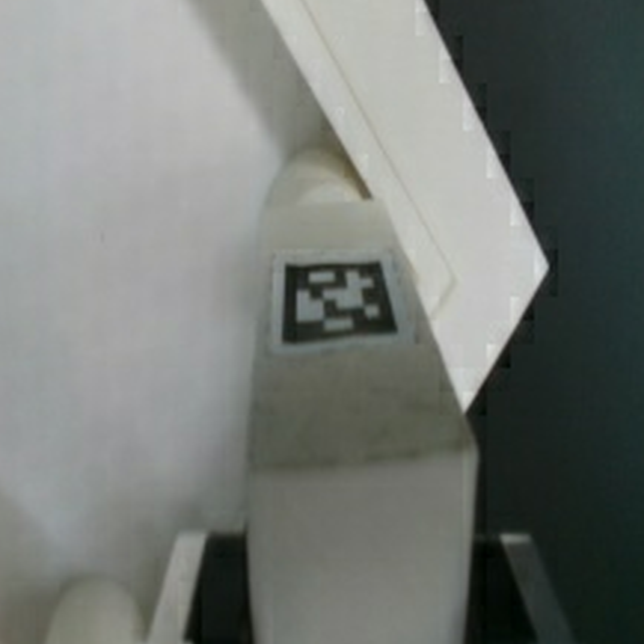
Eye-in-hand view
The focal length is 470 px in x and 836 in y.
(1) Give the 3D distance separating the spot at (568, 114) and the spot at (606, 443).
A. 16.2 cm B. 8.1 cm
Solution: B
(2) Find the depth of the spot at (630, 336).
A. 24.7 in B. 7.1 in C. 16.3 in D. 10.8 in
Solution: B
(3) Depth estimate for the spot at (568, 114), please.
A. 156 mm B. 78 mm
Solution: A
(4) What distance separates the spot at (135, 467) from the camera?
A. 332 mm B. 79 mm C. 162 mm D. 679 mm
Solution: C
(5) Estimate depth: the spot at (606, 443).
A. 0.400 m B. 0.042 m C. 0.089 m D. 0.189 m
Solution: D
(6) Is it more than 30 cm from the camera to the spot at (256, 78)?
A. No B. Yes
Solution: A
